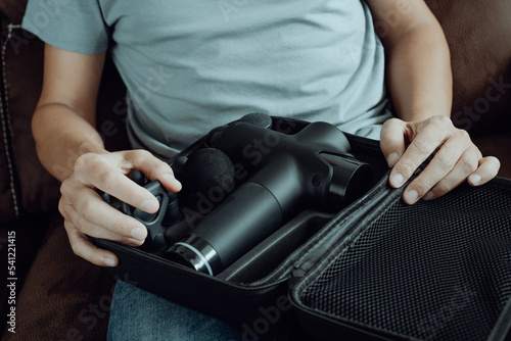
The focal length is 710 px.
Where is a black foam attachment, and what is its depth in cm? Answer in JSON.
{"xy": [207, 171], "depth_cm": 68.5}
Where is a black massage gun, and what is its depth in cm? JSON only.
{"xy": [272, 189], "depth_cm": 67.3}
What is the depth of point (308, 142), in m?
0.705
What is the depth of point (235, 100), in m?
0.837
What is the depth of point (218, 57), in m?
0.829
